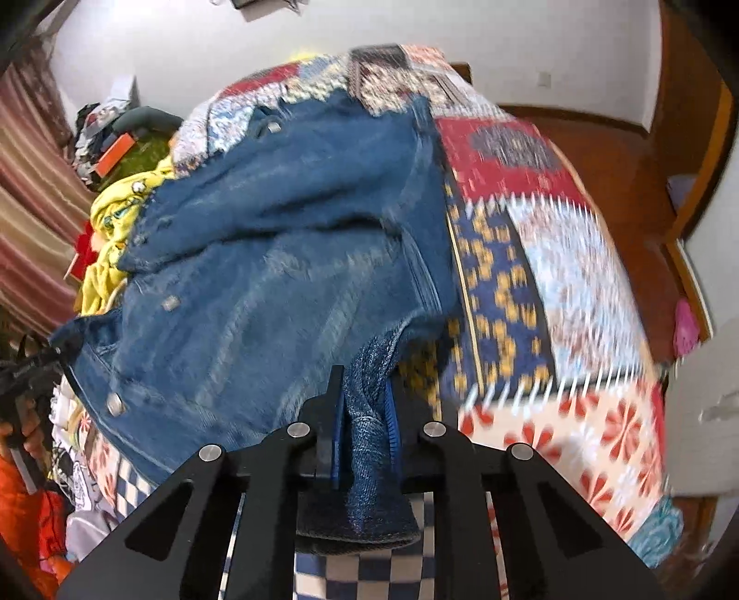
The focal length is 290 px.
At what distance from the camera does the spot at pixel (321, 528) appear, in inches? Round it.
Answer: 3 in.
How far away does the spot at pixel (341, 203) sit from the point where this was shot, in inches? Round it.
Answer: 9 in.
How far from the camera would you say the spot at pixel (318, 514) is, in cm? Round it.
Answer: 8 cm.
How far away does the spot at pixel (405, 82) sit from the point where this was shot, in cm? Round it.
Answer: 45 cm.
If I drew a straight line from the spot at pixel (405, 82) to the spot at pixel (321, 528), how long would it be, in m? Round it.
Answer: 0.67 m.
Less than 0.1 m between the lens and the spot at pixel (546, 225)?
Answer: No.
